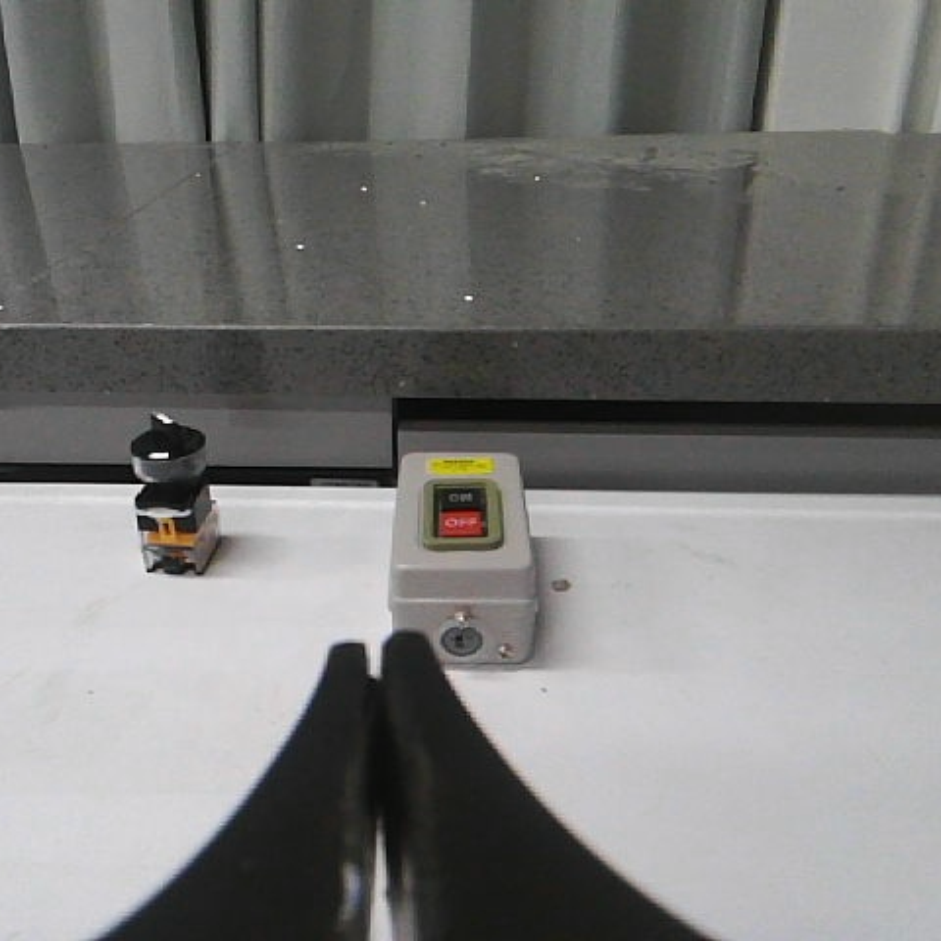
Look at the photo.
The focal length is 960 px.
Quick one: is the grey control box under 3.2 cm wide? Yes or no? no
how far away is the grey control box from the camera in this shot Its depth is about 38.1 cm.
